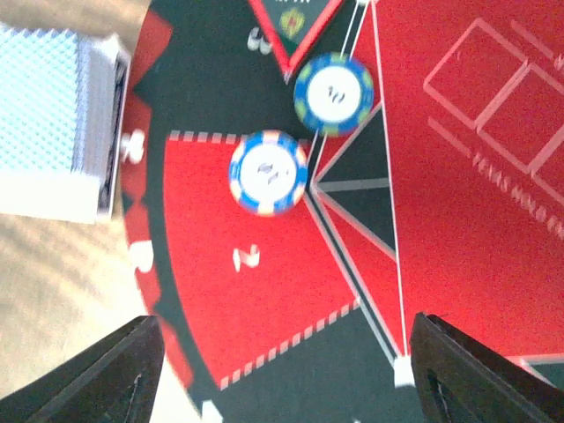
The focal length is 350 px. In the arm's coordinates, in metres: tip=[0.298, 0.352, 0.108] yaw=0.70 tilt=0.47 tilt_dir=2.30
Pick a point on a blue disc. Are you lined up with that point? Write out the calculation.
Blue disc: pixel (333, 92)
Spot straight below the gripper: (287, 281)
Offset right in the picture ≈ 0.023 m
Offset up in the picture ≈ 0.097 m
Picture right, in the arm's axes = (cos(yaw), sin(yaw)) = (cos(0.70), sin(0.70)) = (0.765, 0.644)
Picture up, in the arm's axes = (-sin(yaw), cos(yaw)) = (-0.644, 0.765)
Move = offset right · picture right + offset up · picture up = 0.023 · (0.765, 0.644) + 0.097 · (-0.644, 0.765) = (-0.045, 0.089) m
Target = tip + move = (0.298, 0.352) + (-0.045, 0.089) = (0.253, 0.441) m
Length of the move = √((-0.045)² + 0.089²) = 0.100 m
Lined up (within 0.02 m)? 0.100 ≥ 0.02, so no
